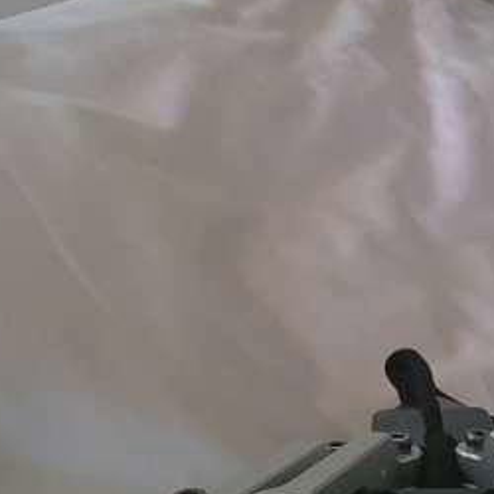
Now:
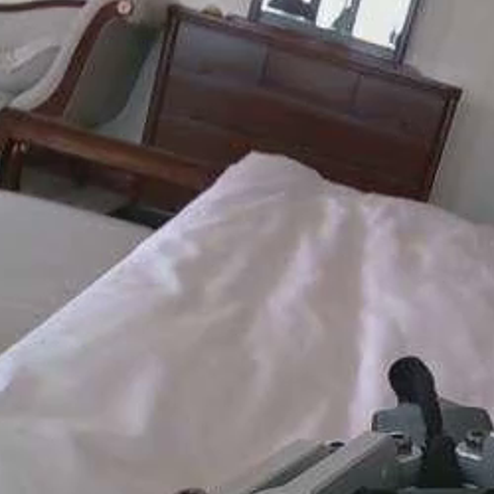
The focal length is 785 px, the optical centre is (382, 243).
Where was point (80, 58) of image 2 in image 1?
out of view
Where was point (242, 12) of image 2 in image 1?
out of view
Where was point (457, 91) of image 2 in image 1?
out of view
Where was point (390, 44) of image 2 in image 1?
out of view
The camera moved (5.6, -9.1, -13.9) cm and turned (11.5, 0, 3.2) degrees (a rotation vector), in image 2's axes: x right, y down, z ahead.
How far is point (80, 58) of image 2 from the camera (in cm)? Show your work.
In image 1: out of view, so can't triangulate
Depth by eye ≈ 270.4 cm
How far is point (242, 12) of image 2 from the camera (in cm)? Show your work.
In image 1: out of view, so can't triangulate
Depth by eye ≈ 339.6 cm
